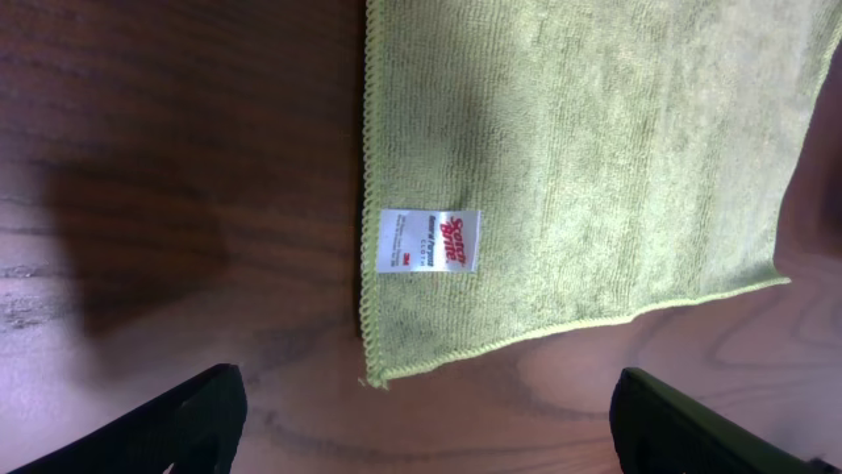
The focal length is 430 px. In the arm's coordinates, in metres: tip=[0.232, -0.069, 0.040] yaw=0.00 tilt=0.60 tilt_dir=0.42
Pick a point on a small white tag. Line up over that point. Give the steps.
Small white tag: at (428, 237)
Spot straight below the gripper: (337, 310)
Offset right in the image ≈ 0.031 m
Offset up in the image ≈ 0.022 m
Image right, in the arm's axes = (cos(yaw), sin(yaw)) = (cos(0.00), sin(0.00)) = (1.000, 0.000)
Image up, in the arm's axes = (-sin(yaw), cos(yaw)) = (0.000, 1.000)
Move = offset right · image right + offset up · image up = 0.031 · (1.000, 0.000) + 0.022 · (0.000, 1.000) = (0.031, 0.022) m
Target = tip + move = (0.232, -0.069) + (0.031, 0.022) = (0.263, -0.047) m
Distance to move = √(0.031² + 0.022²) = 0.038 m
Lined up to begin with (within 0.02 m)? 0.038 ≥ 0.02, so no
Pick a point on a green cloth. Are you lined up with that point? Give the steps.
Green cloth: at (597, 119)
Spot straight below the gripper: (337, 310)
Offset right in the image ≈ 0.114 m
Offset up in the image ≈ 0.063 m
Image right, in the arm's axes = (cos(yaw), sin(yaw)) = (cos(0.00), sin(0.00)) = (1.000, 0.000)
Image up, in the arm's axes = (-sin(yaw), cos(yaw)) = (0.000, 1.000)
Move = offset right · image right + offset up · image up = 0.114 · (1.000, 0.000) + 0.063 · (0.000, 1.000) = (0.114, 0.063) m
Target = tip + move = (0.232, -0.069) + (0.114, 0.063) = (0.346, -0.006) m
Distance to move = √(0.114² + 0.063²) = 0.130 m
Lined up (within 0.02 m)? 0.130 ≥ 0.02, so no
